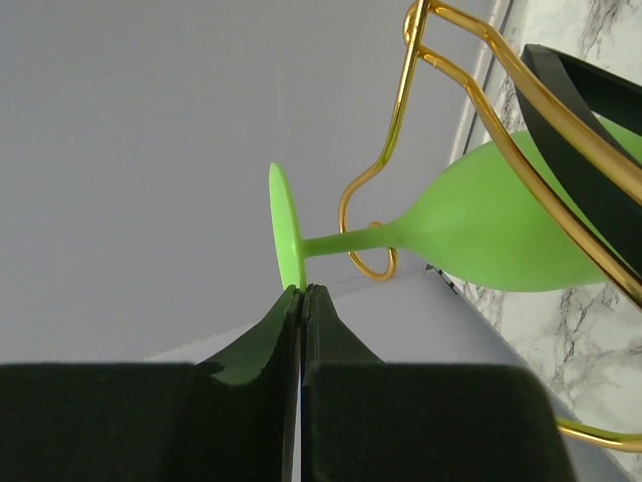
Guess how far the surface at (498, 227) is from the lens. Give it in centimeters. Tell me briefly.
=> About 14.1 cm from the camera.
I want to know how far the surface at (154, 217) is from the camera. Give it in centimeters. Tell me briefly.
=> 41.1 cm, roughly.
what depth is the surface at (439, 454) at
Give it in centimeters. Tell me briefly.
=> 2.9 cm or so.
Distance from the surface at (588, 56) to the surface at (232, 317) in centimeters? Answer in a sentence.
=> That's roughly 49.0 cm.
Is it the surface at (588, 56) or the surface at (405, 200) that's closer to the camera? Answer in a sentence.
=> The nearer one is the surface at (588, 56).
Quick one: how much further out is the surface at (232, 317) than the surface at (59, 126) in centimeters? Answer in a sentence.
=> The surface at (232, 317) is farther by 21.9 cm.
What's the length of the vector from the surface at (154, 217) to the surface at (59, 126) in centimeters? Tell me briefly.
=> approx 11.9 cm
